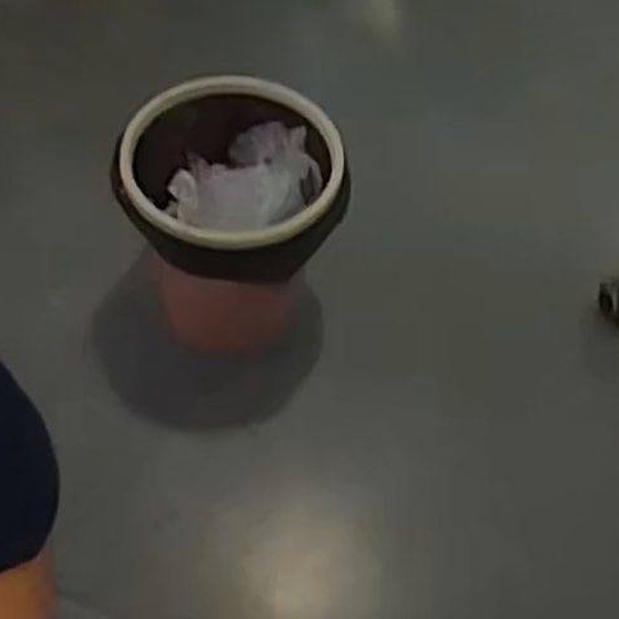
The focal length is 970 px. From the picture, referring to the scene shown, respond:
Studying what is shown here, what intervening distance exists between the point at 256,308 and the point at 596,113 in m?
0.915

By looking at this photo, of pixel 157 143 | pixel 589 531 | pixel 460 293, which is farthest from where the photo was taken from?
pixel 460 293

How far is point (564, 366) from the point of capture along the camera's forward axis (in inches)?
60.63

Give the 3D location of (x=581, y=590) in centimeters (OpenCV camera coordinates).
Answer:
(39.6, 40.9, 143.3)

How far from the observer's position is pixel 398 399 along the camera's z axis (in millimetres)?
1649

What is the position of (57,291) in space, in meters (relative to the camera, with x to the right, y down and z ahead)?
(-0.379, -0.028, 1.449)

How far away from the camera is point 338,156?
4.059ft

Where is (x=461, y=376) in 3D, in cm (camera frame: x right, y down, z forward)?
(25.2, 11.0, 161.3)

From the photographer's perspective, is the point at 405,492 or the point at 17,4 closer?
the point at 405,492

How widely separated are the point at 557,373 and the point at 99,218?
0.751m

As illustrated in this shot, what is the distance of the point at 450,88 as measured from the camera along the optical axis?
207.6 cm

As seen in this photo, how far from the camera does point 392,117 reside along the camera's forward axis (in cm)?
212.9

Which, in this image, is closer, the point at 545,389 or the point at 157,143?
the point at 157,143

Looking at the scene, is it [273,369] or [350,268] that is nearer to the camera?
[273,369]

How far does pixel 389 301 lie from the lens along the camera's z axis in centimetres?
167.5

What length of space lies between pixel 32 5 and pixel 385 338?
0.893 m

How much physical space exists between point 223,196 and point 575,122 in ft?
3.358

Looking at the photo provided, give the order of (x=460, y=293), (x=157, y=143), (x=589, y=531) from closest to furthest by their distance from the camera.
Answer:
1. (x=157, y=143)
2. (x=589, y=531)
3. (x=460, y=293)

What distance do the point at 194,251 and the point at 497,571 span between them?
697 mm

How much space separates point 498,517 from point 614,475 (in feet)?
0.619

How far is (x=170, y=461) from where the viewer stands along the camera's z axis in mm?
1710

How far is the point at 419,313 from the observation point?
1.653m

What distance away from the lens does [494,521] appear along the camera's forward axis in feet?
5.006
